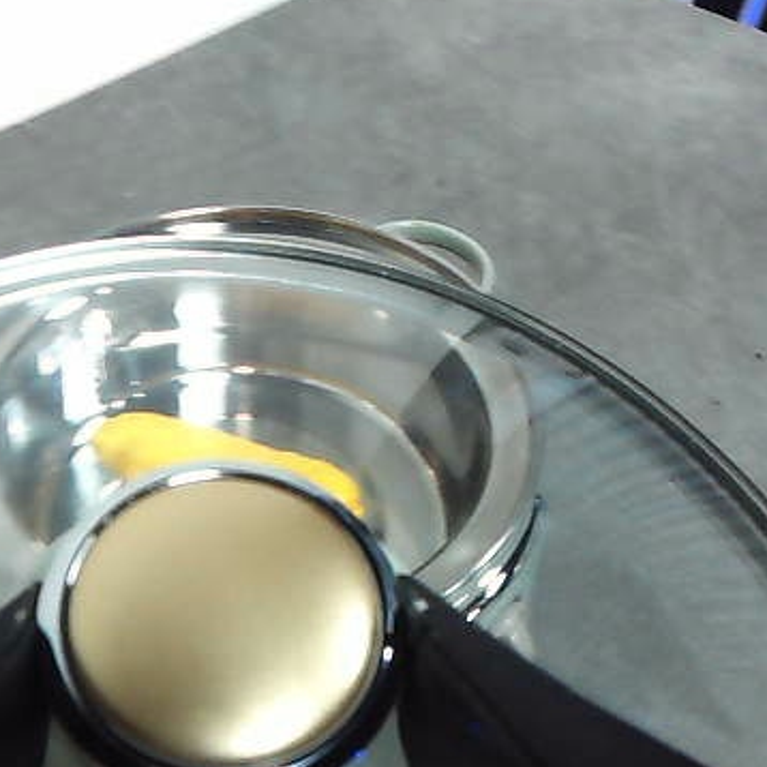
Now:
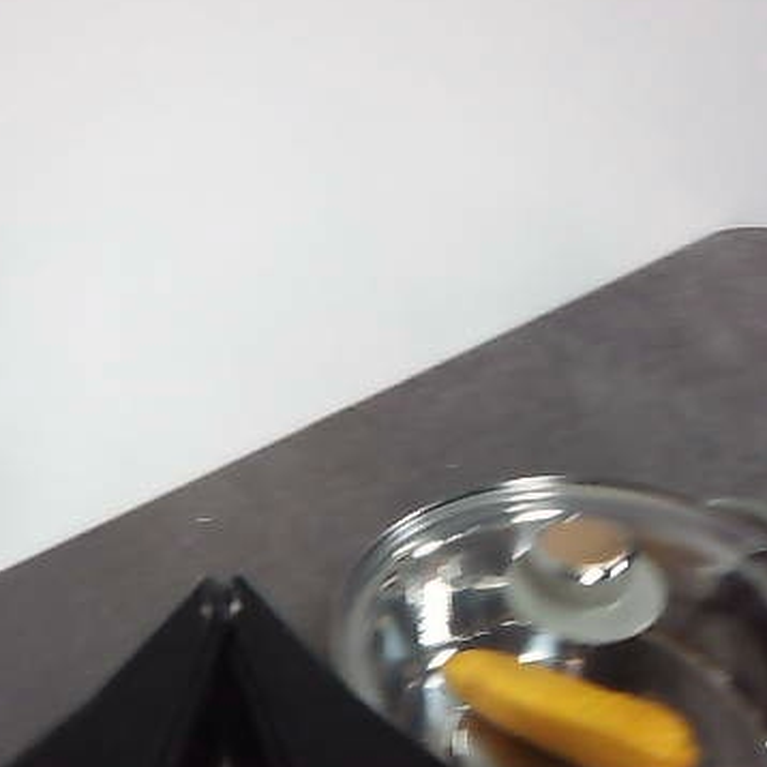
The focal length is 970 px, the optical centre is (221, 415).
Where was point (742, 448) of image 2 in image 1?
[437, 173]
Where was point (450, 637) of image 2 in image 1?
[98, 405]
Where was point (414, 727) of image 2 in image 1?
[55, 508]
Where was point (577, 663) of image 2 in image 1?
[246, 418]
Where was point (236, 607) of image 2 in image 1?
on the gripper
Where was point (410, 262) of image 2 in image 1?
out of view
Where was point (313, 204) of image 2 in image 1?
out of view
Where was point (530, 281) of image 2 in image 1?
out of view
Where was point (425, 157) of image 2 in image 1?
out of view
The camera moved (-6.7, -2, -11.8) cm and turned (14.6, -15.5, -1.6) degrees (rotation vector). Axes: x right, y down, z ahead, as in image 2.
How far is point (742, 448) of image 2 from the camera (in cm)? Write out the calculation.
In image 1: (437, 173)
Lens distortion: small
Corrected for the turn = (437, 173) rotated by (-14.6, 15.5, 1.6) degrees = (731, 425)
Shift in y = 425 - 448 = -23 px
Pixels from centre = 425 - 415 = 10 px
Depth = (focal length * move down - pixels from centre * move ahead) / shift = (970 * (-2) - 10 * (-11.8)) / (-23) = (-1940 - (-118)) / (-23) = -1822 / (-23) = 79.2 cm
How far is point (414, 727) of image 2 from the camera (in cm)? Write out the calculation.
In image 1: (55, 508)
Lens distortion: small
Corrected for the turn = (55, 508) rotated by (-14.6, 15.5, 1.6) degrees = (313, 767)
Shift in x = 313 - 414 = -101 px
Pixels from centre = 313 - 221 = 92 px
Depth = (focal length * move right - pixels from centre * move ahead) / shift = (970 * (-6.7) - 92 * (-11.8)) / (-101) = (-6499 - (-1085.6)) / (-101) = -5413.4 / (-101) = 53.6 cm
